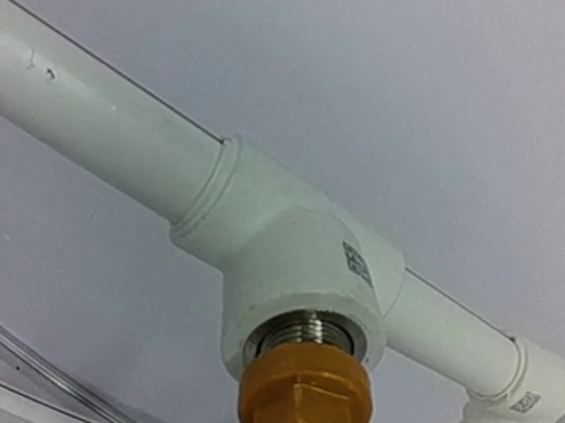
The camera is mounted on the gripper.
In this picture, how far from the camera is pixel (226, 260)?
~14 centimetres
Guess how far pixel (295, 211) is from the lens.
~14 centimetres
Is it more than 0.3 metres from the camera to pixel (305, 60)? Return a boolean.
true
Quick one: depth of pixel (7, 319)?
~52 centimetres
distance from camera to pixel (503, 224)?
~43 centimetres
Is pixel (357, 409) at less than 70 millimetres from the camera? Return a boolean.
false
